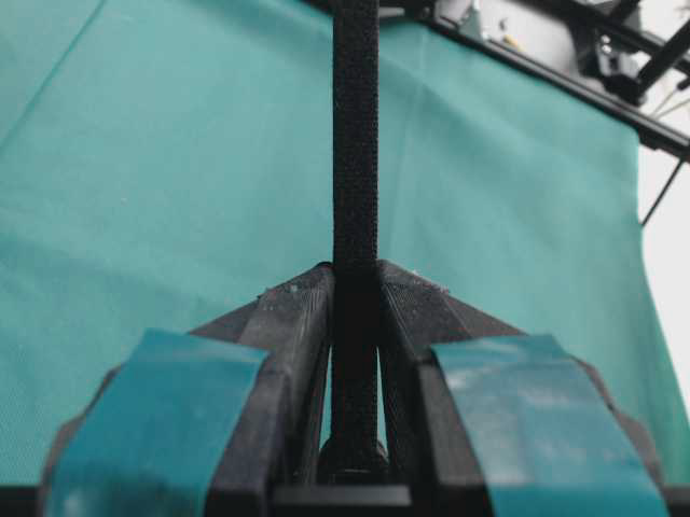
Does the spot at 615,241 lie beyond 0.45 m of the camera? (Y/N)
Y.

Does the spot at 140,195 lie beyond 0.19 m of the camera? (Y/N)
Y.

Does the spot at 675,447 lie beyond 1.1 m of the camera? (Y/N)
N.

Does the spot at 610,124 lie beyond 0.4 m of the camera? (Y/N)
Y.

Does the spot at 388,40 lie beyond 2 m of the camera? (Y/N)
N.

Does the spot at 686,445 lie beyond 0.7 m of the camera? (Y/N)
N.

